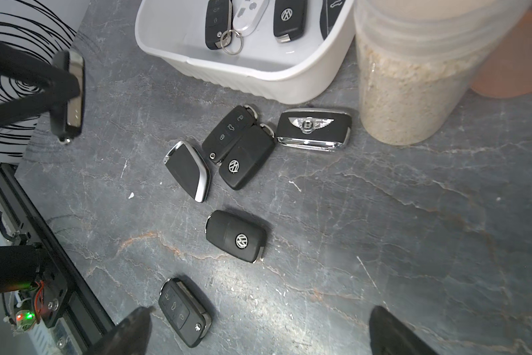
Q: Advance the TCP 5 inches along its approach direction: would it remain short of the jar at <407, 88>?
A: No
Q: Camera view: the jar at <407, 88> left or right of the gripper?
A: right
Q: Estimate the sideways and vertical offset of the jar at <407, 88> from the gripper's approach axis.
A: Right by 2.9 inches, then up by 3.1 inches
